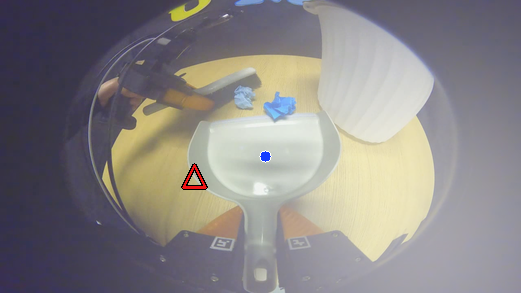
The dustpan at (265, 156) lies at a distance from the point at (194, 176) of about 9.8 cm.
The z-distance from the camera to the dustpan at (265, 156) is 18.2 cm.
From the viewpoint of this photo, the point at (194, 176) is 13.8 cm away.
